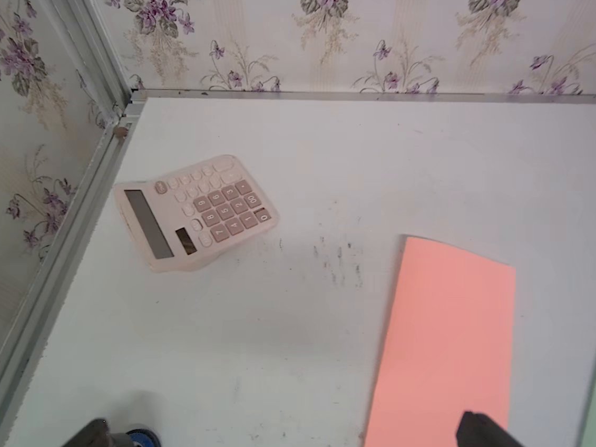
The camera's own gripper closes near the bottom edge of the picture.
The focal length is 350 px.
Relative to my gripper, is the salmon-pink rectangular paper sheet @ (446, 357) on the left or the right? right
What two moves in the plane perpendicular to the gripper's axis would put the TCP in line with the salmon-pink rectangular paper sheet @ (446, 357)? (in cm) It's 14.4 cm right and 15.6 cm down.
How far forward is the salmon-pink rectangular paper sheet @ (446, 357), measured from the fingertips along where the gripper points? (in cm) 18.1 cm more.
